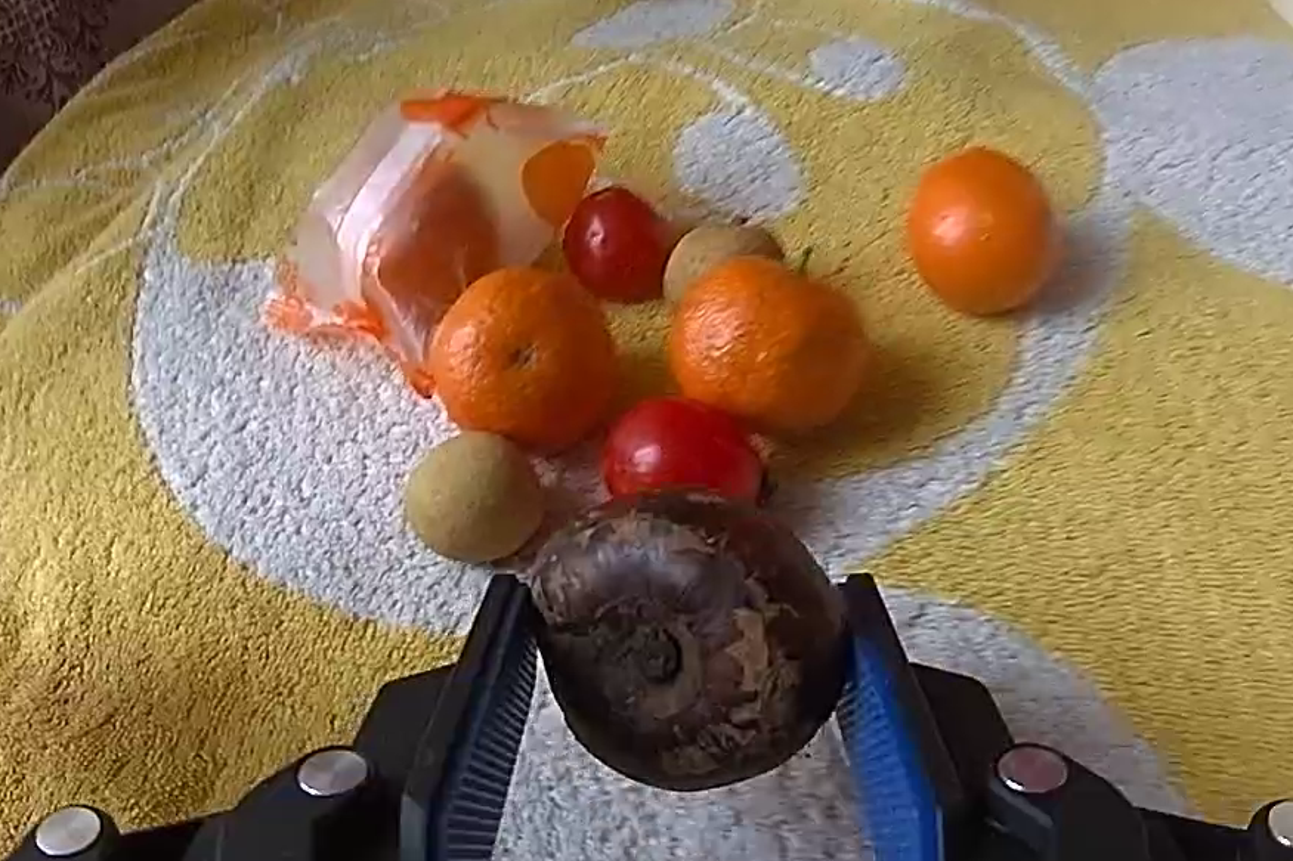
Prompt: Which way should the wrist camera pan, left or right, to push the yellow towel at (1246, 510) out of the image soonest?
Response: Left.

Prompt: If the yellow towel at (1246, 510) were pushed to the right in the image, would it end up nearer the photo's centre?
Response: No.

